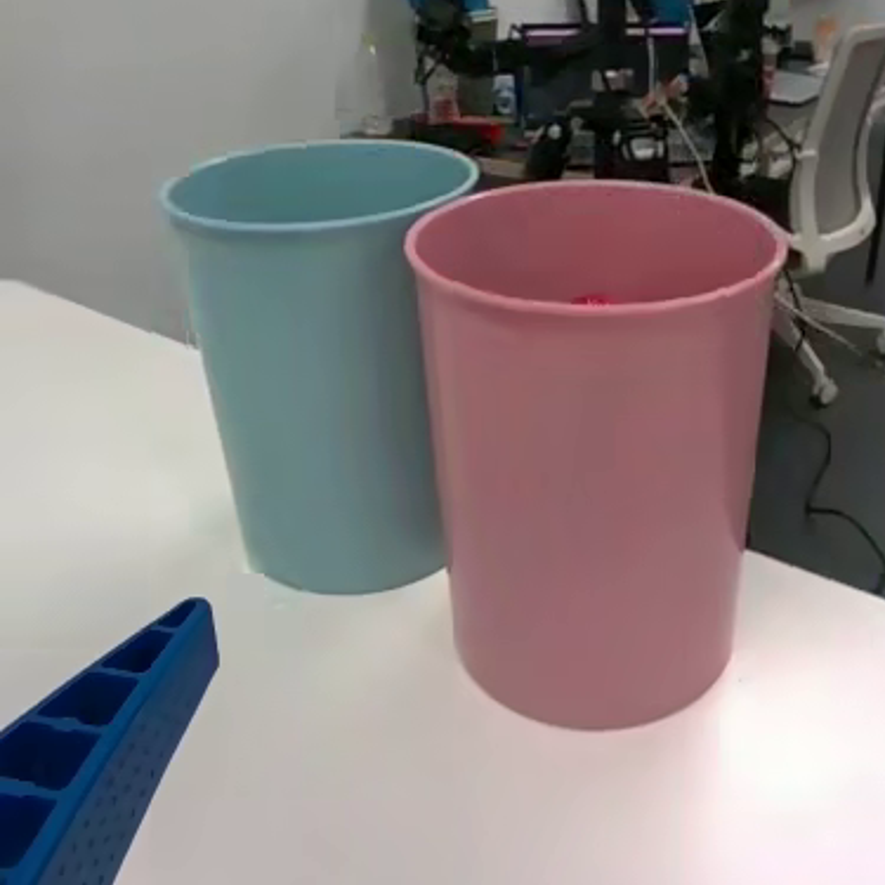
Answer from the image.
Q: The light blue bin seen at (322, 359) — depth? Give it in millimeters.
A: 457 millimeters.
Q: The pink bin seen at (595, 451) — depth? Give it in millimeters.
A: 363 millimeters.
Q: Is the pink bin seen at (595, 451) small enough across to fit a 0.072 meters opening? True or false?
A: False.
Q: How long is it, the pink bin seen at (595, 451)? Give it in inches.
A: 10.5 inches.
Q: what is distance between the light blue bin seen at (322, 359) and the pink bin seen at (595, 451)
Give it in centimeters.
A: 16.5 centimeters.
